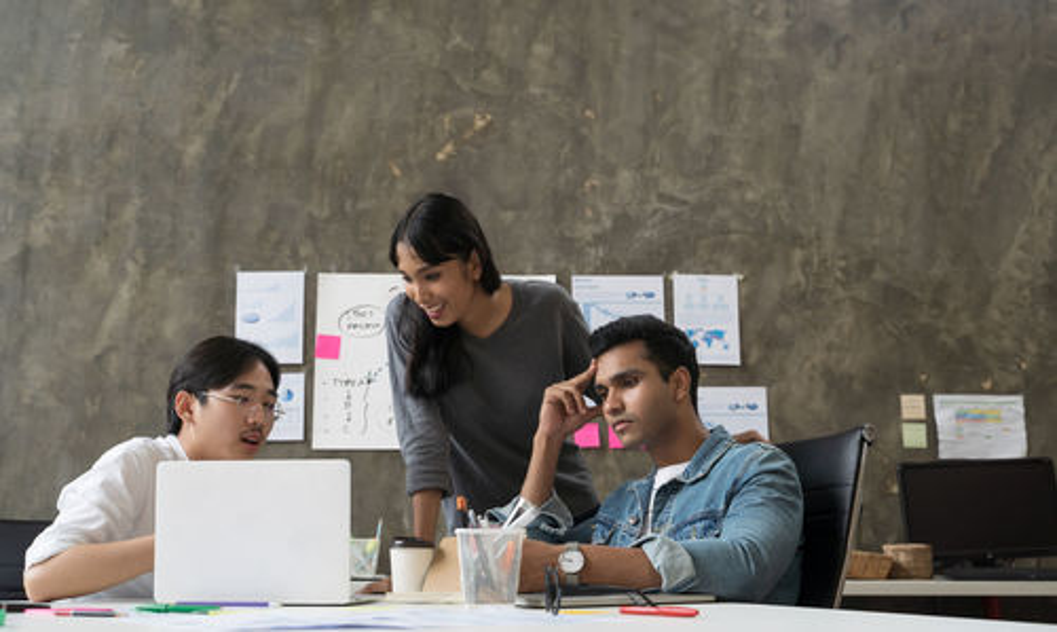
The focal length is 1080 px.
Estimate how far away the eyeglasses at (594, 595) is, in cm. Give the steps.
Edges: (544, 578), (659, 603)
Actual size across the view ≈ 11.7 cm
Apparent size = sqrt((659 - 544)^2 + (603 - 578)^2) = 118 px
Distance from the camera = focal length * actual size / apparent size = 1080 * 11.7 / 118 = 107.1 cm
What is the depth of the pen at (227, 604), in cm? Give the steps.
Edges: (174, 604), (269, 605)
Actual size across the view ≈ 10.7 cm
Apparent size = sqrt((269 - 174)^2 + (605 - 604)^2) = 95 px
Distance from the camera = focal length * actual size / apparent size = 1080 * 10.7 / 95 = 121.6 cm
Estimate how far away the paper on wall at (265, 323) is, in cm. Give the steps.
Edges: (281, 270), (282, 364)
Actual size across the view ≈ 29.9 cm
Apparent size = sqrt((282 - 281)^2 + (364 - 270)^2) = 94 px
Distance from the camera = focal length * actual size / apparent size = 1080 * 29.9 / 94 = 343.5 cm
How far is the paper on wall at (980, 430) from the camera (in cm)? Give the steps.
Edges: (935, 426), (1026, 426)
Actual size across the view ≈ 30.1 cm
Apparent size = 1026 - 935 = 91 px
Distance from the camera = focal length * actual size / apparent size = 1080 * 30.1 / 91 = 357.2 cm
